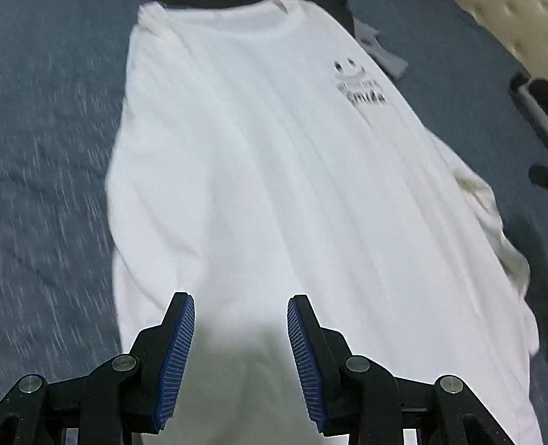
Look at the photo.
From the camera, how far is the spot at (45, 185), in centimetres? 18.8 cm
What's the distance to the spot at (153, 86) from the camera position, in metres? 0.238 m
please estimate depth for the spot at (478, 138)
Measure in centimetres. 37.5 cm
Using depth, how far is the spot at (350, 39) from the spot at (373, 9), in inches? 10.5 in
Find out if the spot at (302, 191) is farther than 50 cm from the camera No
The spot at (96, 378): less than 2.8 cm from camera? No
